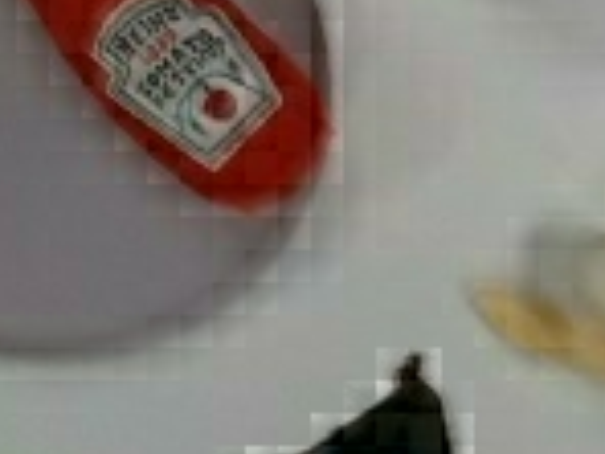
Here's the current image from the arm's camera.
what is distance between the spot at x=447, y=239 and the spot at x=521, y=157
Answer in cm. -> Approximately 5.2 centimeters.
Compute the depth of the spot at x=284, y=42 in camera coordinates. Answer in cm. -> 58.7 centimeters, roughly.
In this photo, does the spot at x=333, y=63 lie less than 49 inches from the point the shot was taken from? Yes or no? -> Yes
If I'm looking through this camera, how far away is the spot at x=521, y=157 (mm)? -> It's 588 millimeters away.
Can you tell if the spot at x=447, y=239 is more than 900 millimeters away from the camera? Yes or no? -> No
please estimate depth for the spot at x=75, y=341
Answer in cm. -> The depth is 59.5 centimeters.
